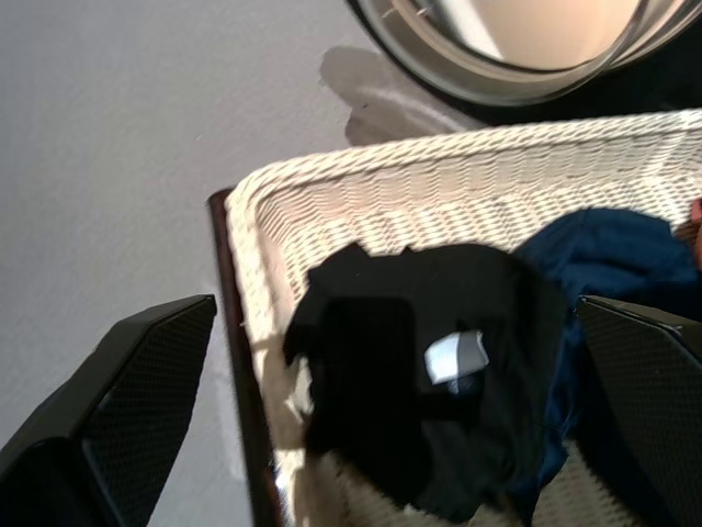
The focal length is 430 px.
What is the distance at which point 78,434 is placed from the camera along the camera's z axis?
0.210 feet

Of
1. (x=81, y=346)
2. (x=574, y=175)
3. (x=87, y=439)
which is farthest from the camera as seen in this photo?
(x=81, y=346)

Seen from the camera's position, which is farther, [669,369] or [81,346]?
[81,346]

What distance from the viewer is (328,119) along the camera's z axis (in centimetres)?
70.1

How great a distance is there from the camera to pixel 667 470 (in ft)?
0.249

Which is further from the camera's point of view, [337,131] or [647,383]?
[337,131]

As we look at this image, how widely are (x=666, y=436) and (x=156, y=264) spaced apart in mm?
669

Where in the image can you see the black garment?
(407, 373)

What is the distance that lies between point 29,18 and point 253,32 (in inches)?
16.99

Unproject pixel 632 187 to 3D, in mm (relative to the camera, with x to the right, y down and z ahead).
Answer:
(220, -63, 329)

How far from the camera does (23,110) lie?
736 millimetres

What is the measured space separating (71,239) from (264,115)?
14.27 inches

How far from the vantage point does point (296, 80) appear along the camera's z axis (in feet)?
2.383

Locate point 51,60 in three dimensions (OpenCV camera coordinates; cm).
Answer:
(-53.4, -37.3, 76.3)

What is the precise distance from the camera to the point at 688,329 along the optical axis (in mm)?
74

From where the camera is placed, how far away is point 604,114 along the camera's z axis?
39.4 centimetres

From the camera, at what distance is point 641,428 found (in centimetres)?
8.2

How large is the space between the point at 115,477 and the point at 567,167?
32.1 cm
